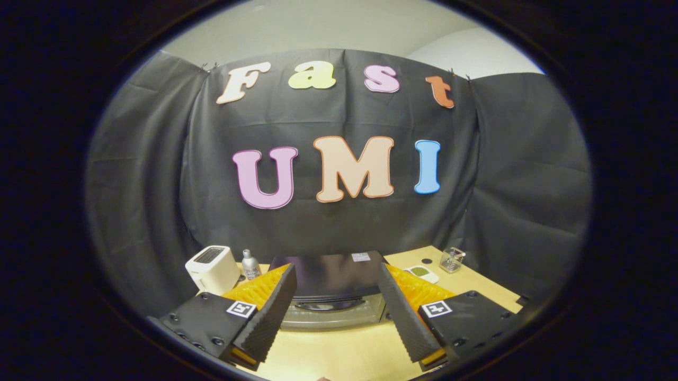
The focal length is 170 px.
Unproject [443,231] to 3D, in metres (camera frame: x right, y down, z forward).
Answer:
(0.601, 0.235, 0.902)

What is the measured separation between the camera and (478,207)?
0.863m

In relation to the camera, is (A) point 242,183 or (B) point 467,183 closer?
(A) point 242,183

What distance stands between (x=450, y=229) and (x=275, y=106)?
48.94 inches

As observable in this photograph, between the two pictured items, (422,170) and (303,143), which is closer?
(303,143)

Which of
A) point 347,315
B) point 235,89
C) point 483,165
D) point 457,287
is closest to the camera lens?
point 347,315

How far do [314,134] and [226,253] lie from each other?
649mm

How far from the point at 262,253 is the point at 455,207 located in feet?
3.642

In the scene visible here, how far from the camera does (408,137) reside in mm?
767

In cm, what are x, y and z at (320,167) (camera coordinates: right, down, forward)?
(-9.3, -14.5, 71.8)

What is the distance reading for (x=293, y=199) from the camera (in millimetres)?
718

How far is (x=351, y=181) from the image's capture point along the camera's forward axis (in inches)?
29.32

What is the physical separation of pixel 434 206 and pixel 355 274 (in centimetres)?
68.1

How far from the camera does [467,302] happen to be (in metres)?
0.056

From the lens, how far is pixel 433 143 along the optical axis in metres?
0.795

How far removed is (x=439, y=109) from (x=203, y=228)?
1.487 metres

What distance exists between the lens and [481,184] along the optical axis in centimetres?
83.6

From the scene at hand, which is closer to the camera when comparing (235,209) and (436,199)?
(235,209)

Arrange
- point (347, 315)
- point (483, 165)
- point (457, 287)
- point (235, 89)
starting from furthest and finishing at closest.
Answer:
point (483, 165) → point (235, 89) → point (457, 287) → point (347, 315)

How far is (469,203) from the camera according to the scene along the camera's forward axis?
36.48 inches

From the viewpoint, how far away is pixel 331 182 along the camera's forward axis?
0.729 m

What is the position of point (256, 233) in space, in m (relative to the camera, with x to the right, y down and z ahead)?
(-0.397, 0.190, 0.710)

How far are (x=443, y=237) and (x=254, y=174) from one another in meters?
1.094
